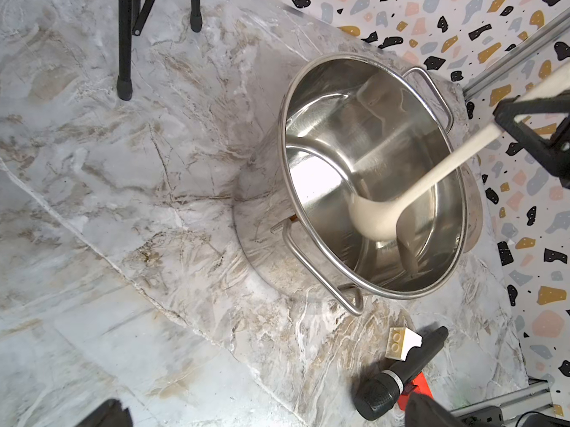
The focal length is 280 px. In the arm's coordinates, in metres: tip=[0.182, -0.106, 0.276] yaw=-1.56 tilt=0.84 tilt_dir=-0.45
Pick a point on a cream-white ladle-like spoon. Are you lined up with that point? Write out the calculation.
Cream-white ladle-like spoon: pixel (375, 216)
Where the gripper would land if lowered straight down: (167, 356)
Offset right in the picture ≈ 0.259 m
Offset up in the picture ≈ 0.172 m
Picture right, in the arm's axes = (cos(yaw), sin(yaw)) = (cos(-1.56), sin(-1.56)) = (0.011, -1.000)
Picture up, in the arm's axes = (-sin(yaw), cos(yaw)) = (1.000, 0.011)
Move = offset right * picture right + offset up * picture up = 0.259 * (0.011, -1.000) + 0.172 * (1.000, 0.011) = (0.175, -0.257) m
New position = tip + move = (0.182, -0.106) + (0.175, -0.257) = (0.357, -0.363) m
Distance to move = sqrt(0.175^2 + (-0.257)^2) = 0.311 m
Lined up (within 0.02 m)? 0.311 >= 0.02, so no
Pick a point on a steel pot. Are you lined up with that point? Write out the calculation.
Steel pot: pixel (355, 137)
Where the gripper would land if lowered straight down: (167, 356)
Offset right in the picture ≈ 0.254 m
Offset up in the picture ≈ 0.305 m
Picture right, in the arm's axes = (cos(yaw), sin(yaw)) = (cos(-1.56), sin(-1.56)) = (0.011, -1.000)
Picture up, in the arm's axes = (-sin(yaw), cos(yaw)) = (1.000, 0.011)
Move = offset right * picture right + offset up * picture up = 0.254 * (0.011, -1.000) + 0.305 * (1.000, 0.011) = (0.308, -0.251) m
New position = tip + move = (0.182, -0.106) + (0.308, -0.251) = (0.490, -0.357) m
Distance to move = sqrt(0.308^2 + (-0.251)^2) = 0.397 m
Lined up (within 0.02 m)? 0.397 >= 0.02, so no
